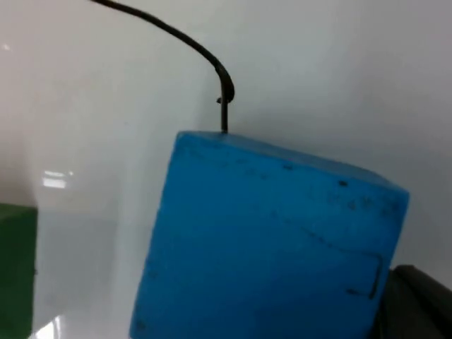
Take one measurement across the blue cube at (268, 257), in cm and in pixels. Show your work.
True size: about 5.1 cm
Endpoints: (153, 229), (384, 286)
Size in the image = sqrt((384 - 153)^2 + (286 - 229)^2) = 238 px
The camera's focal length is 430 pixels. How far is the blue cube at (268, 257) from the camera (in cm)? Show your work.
Distance = focal length * true size / size in the image = 430 * 5.1 / 238 = 9.2 cm
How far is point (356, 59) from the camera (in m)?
0.13
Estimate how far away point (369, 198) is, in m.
0.09
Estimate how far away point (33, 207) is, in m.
0.15
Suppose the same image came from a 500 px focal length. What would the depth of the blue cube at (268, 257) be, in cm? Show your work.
Distance = focal length * true size / size in the image = 500 * 5.1 / 238 = 10.7 cm
